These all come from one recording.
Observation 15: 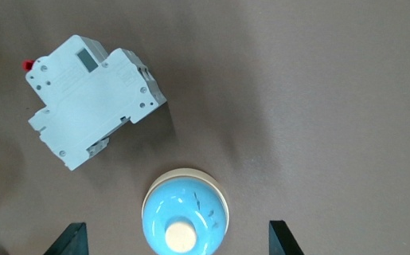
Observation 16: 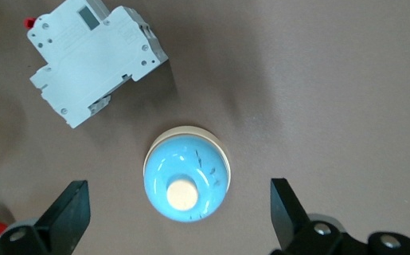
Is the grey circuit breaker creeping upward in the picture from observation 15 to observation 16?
Yes.

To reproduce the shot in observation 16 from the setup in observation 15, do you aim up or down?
Down.

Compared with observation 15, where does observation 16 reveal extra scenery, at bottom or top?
Bottom.

